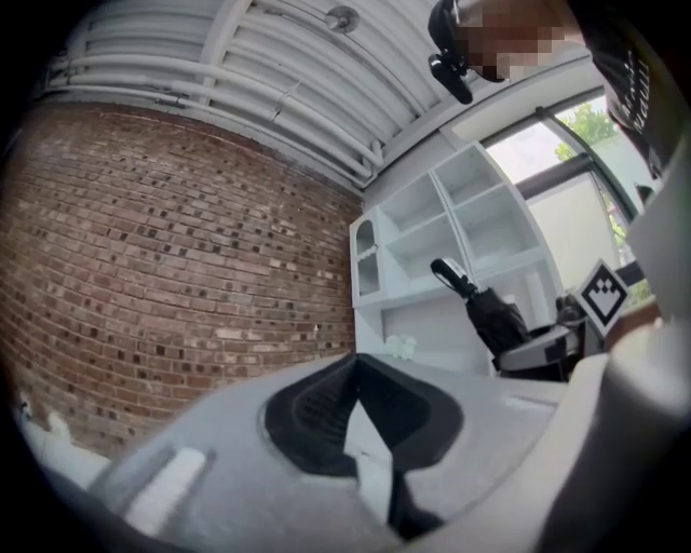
1. At which pixel can you see the umbrella, and how far away, in inches?
(x=492, y=313), 7 inches
2. Point (x=347, y=234) is how far from the camera in inches? Number only.
53
3. What is the distance between the camera and point (x=408, y=185) in inches? Number only.
33
